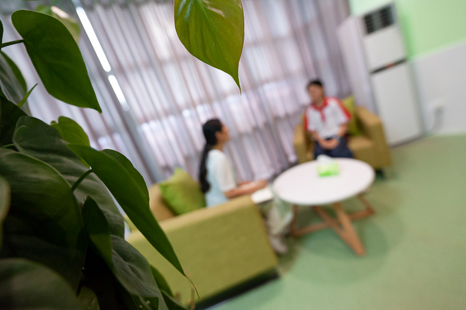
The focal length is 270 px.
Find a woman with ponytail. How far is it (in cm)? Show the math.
Position in the image: (229, 186)
Edges: (202, 126), (286, 251)
Apparent size = √((286 − 202)² + (251 − 126)²) = 151 px
Actual size ≈ 123.4 cm
Depth = focal length × actual size ÷ apparent size = 270 × 123.4 ÷ 151 = 220.6 cm
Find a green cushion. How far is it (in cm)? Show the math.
Position in the image: (181, 193)
Edges: (168, 178), (196, 209)
Apparent size = √((196 − 168)² + (209 − 178)²) = 42 px
Actual size ≈ 33.5 cm
Depth = focal length × actual size ÷ apparent size = 270 × 33.5 ÷ 42 = 215.4 cm
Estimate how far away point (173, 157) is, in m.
3.156
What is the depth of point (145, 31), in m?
2.906
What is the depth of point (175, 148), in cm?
316.0
